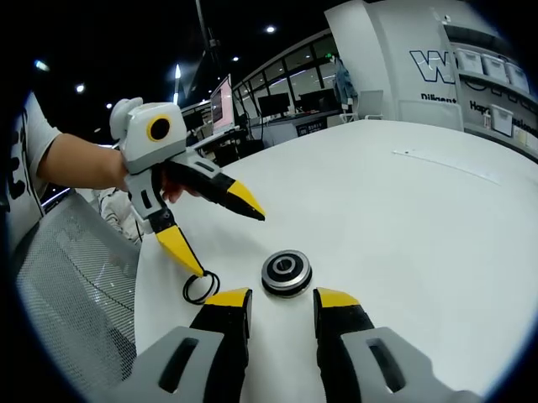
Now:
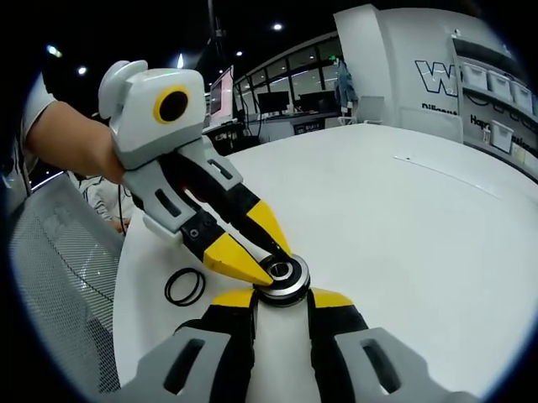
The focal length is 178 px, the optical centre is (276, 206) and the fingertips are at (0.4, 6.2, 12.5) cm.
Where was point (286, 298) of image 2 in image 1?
[289, 289]
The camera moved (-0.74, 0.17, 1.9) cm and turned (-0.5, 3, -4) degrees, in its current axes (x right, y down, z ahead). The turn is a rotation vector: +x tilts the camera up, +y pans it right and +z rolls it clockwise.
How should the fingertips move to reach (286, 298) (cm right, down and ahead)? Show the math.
Same point in image 1: (289, 289)
Lens distortion: small
Without the rotation = (289, 289) rotated by (0.5, -3, 4) degrees = (274, 287)
Parallax in x = 274 - 286 = -12 px
Pixels from centre = 274 - 276 = -2 px
Depth = (focal length · move right - pixels from centre · move ahead) / parallax = (178 · (-0.74) - (-2) · 1.9) / (-12) = (-131.72 - (-3.8)) / (-12) = -127.92 / (-12) = 10.7 cm
Right of the camera ≈ 0.6 cm
Down from the camera ≈ 6.1 cm
From the fingertips = (right, down, depth) - fingertips = (0.6, 6.1, 10.7) - (0.4, 6.2, 12.5) = (0.2, -0.1, -1.8) cm
Would the fingertips close on that exact spot? yes
